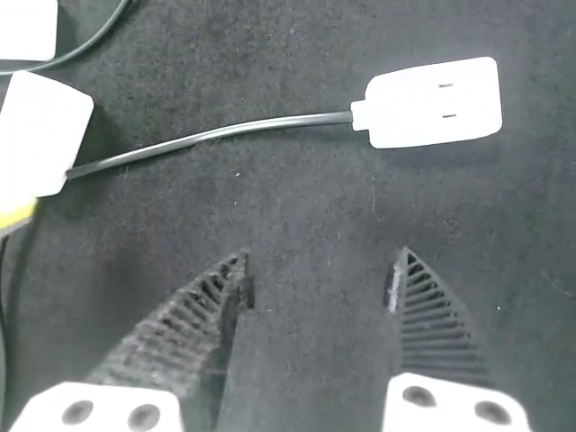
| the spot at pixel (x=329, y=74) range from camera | 18.0 cm. |
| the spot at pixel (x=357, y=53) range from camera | 17.9 cm. |
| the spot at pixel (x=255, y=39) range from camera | 18.1 cm. |
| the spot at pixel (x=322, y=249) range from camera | 18.1 cm. |
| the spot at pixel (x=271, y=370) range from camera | 18.3 cm. |
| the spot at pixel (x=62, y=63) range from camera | 18.6 cm. |
